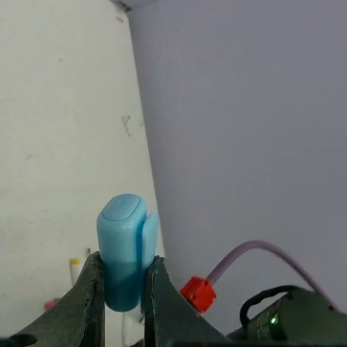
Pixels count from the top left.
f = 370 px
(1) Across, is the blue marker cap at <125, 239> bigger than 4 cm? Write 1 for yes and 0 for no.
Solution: 0
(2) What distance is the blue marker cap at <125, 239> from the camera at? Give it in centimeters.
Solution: 12.8 cm, roughly.
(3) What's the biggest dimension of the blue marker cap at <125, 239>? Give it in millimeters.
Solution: Looks like 44 mm.
